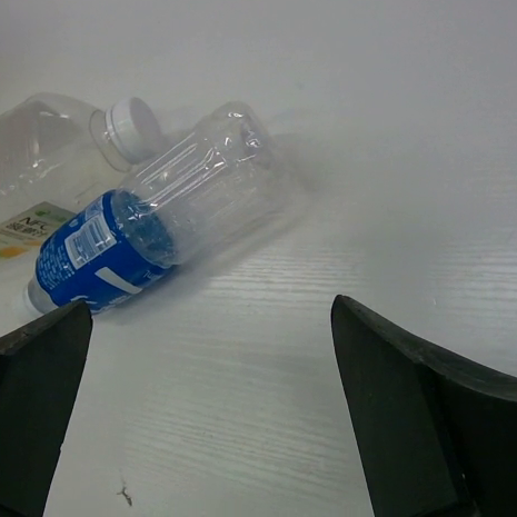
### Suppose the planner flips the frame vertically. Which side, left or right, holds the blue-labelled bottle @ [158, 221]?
left

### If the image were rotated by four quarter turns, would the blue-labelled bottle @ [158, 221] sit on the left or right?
left

